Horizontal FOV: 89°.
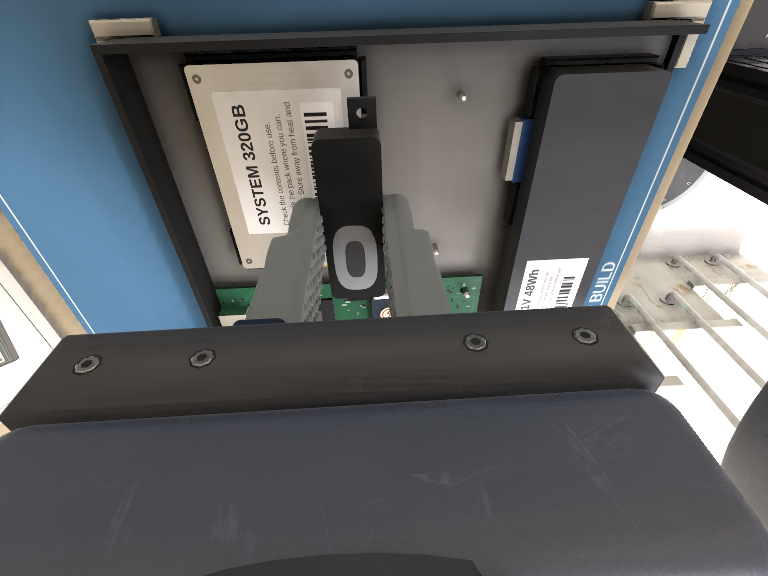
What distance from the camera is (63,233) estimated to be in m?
0.214

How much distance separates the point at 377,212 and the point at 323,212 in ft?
0.067

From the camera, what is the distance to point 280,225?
0.203m

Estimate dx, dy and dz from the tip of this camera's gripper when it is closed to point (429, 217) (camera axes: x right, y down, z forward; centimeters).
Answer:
(3.8, -1.0, 5.4)

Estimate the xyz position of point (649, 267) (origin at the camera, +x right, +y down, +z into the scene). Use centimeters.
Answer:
(84.0, -6.5, 123.8)

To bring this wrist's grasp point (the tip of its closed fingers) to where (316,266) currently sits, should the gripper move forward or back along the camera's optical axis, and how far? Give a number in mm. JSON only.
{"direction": "back", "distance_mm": 33}

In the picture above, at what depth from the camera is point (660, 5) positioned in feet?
0.516

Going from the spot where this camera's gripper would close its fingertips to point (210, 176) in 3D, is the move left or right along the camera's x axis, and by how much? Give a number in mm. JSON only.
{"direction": "left", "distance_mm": 74}

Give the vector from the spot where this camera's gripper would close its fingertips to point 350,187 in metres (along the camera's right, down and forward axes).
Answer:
(0.000, -0.008, -0.018)

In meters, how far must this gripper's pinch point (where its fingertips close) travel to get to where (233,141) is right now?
0.068

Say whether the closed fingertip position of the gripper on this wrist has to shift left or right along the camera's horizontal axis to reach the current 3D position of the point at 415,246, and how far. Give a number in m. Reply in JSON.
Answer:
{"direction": "right", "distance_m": 0.022}

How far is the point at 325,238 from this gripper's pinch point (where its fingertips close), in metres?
0.015

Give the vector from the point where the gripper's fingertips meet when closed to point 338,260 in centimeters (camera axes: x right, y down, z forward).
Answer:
(-0.6, 1.7, 0.1)

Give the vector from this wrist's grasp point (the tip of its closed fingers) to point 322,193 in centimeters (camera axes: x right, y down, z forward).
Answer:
(-1.0, -0.6, -1.7)

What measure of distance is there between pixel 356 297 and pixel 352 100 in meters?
0.080

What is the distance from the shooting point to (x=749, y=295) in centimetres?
117.7

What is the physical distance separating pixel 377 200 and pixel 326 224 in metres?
0.022

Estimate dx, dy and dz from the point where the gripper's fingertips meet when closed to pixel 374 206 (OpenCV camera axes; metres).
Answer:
(0.009, -0.002, -0.013)

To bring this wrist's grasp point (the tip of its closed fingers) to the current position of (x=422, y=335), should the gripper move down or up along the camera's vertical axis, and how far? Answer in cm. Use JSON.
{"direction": "down", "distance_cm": 3.8}

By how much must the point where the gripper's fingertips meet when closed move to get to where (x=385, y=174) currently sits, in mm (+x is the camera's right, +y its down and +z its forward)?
(13, -29, 38)
